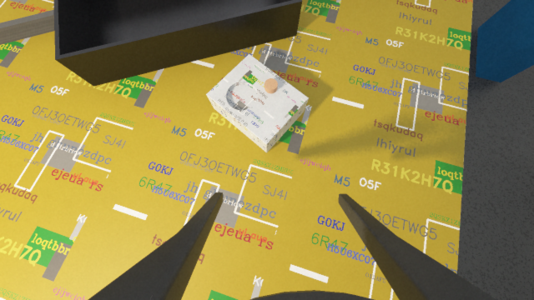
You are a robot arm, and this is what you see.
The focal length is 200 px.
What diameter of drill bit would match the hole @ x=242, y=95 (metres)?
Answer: 0.035m
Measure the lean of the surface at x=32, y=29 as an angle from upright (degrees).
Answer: 0°
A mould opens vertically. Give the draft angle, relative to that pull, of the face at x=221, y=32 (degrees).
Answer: 0°
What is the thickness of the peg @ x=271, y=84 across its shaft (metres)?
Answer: 0.014m
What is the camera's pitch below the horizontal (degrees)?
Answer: 75°
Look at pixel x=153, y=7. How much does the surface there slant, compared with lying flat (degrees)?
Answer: 0°
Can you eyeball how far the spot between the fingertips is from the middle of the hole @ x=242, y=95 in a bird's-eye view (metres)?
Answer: 0.117m
